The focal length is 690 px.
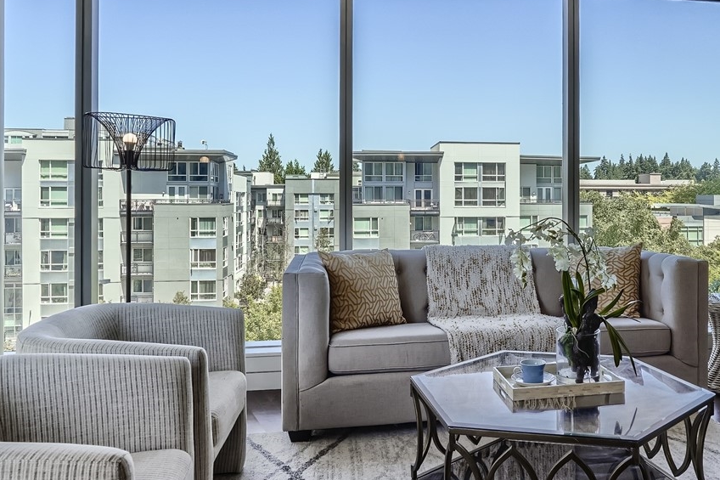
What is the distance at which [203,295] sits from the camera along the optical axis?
4321 millimetres

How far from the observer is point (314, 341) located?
327cm

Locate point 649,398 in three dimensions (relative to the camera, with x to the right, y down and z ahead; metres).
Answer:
(0.98, 0.53, 2.23)

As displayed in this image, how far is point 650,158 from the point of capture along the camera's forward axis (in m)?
4.46

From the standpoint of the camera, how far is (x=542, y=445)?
2708 mm

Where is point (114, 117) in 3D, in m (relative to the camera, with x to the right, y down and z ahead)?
(-1.18, -0.61, 3.60)

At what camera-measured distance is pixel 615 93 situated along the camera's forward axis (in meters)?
4.44

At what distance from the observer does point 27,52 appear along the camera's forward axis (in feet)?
13.6

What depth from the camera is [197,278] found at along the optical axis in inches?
169

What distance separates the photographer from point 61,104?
4.18 m

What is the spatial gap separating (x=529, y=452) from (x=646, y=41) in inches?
124

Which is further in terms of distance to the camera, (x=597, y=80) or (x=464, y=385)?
(x=597, y=80)

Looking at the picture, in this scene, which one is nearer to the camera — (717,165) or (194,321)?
(194,321)

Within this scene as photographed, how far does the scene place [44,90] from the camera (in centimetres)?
416

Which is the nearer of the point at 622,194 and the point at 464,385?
the point at 464,385

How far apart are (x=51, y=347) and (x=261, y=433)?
1412 mm

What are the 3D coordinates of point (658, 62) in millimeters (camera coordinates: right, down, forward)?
(2075, -1235, 4462)

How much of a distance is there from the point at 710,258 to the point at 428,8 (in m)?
2.59

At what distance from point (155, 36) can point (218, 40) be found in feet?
1.14

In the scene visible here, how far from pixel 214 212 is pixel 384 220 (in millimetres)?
1013

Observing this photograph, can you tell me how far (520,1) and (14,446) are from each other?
12.9ft
